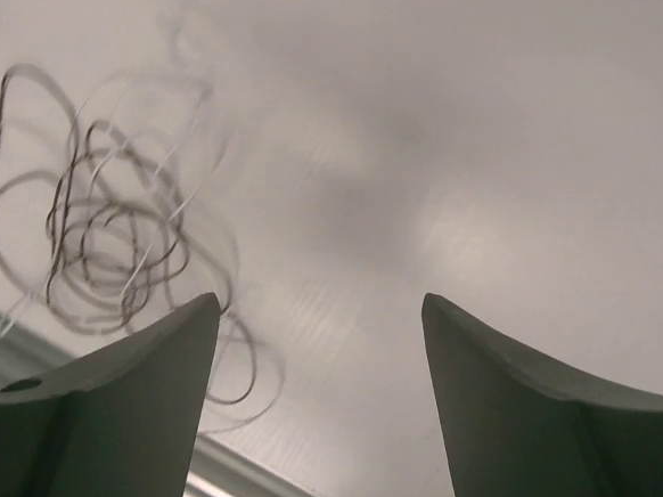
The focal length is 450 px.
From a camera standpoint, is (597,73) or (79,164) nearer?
(597,73)

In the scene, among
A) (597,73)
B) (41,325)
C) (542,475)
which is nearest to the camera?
(542,475)

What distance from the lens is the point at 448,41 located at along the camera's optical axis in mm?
266

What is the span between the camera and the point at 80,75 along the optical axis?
0.291 meters

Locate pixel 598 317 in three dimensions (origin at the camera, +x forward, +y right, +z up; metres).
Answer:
(0.287, 0.172, -0.044)

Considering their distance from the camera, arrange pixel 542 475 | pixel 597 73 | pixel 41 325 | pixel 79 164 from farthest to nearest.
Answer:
pixel 41 325
pixel 79 164
pixel 597 73
pixel 542 475

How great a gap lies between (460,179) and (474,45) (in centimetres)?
7.8

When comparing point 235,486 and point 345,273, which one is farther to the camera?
point 235,486

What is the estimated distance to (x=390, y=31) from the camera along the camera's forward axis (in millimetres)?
268

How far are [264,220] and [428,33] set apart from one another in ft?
0.500

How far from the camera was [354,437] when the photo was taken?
1.049ft

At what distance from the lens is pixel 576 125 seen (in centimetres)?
26.8

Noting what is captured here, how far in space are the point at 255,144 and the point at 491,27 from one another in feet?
0.516

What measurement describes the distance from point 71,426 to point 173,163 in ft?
0.842

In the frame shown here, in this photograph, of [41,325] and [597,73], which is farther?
[41,325]

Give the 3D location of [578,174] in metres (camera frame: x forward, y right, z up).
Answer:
(0.273, 0.150, 0.045)

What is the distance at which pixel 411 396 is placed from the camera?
0.309 metres

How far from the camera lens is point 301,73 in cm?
27.8

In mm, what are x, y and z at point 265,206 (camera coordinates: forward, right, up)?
(295, -44, 28)

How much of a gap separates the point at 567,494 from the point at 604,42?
0.275 metres

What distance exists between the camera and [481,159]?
0.907ft

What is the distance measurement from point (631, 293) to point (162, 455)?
29.4 centimetres

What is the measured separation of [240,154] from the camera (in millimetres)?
290
